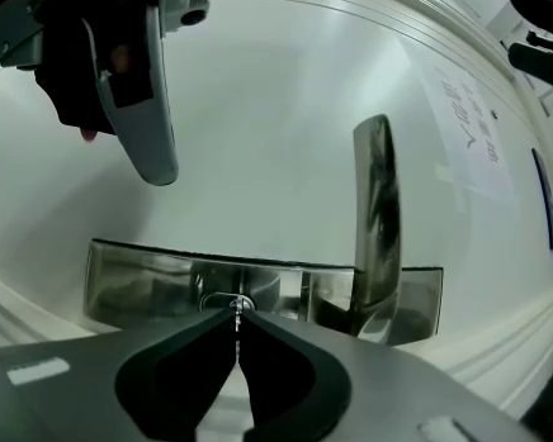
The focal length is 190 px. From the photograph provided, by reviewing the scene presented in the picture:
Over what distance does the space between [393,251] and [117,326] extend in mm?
200

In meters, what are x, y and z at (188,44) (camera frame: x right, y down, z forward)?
(-0.102, -0.222, 0.170)

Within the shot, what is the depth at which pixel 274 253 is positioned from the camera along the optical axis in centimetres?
15.0

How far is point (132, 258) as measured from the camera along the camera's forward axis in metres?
0.127

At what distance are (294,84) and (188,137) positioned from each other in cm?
12.8

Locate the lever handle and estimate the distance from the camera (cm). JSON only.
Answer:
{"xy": [376, 213], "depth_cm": 9.5}

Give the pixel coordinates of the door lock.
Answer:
(221,303)

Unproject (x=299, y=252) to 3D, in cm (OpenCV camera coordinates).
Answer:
(1.9, 2.5, 15.3)

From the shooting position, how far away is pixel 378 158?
0.321 feet

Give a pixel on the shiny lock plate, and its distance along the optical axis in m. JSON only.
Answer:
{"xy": [142, 284], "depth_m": 0.125}

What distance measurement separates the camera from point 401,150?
0.190 meters

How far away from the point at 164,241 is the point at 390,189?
0.157 meters

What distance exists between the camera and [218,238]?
14.4 cm

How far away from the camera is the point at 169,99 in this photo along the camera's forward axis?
6.16 inches

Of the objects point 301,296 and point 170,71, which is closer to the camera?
point 301,296

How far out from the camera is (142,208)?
13.7 cm

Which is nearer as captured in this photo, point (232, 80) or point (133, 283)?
point (133, 283)

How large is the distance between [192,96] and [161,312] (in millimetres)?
202

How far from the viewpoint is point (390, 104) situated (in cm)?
20.0

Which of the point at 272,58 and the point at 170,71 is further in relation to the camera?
the point at 272,58
